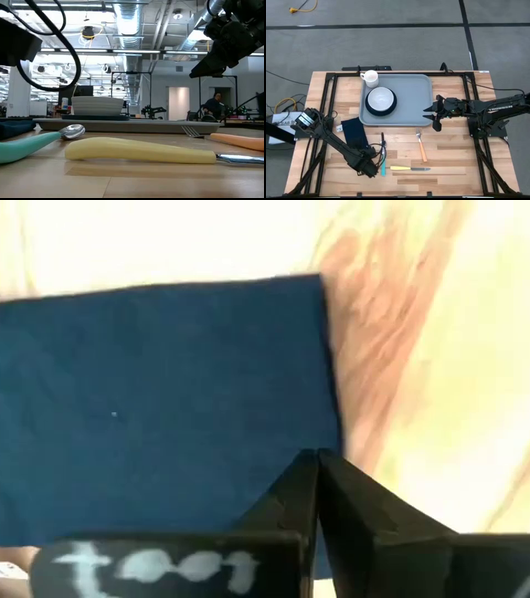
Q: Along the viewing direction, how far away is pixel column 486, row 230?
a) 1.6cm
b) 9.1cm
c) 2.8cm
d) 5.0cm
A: b
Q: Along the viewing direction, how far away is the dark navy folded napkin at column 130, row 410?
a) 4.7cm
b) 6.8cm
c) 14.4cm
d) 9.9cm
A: c
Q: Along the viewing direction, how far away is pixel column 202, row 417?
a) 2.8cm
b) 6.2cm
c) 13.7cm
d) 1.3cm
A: c
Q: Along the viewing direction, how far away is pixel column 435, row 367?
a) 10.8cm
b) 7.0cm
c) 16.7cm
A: a
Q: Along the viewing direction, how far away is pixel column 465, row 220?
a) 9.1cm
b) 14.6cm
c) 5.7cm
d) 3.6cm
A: a
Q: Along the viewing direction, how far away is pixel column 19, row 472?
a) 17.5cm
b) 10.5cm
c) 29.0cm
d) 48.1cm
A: a
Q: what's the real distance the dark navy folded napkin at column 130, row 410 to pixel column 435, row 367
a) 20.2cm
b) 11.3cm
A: b
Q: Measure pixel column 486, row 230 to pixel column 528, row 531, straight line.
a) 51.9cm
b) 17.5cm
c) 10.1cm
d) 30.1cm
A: c
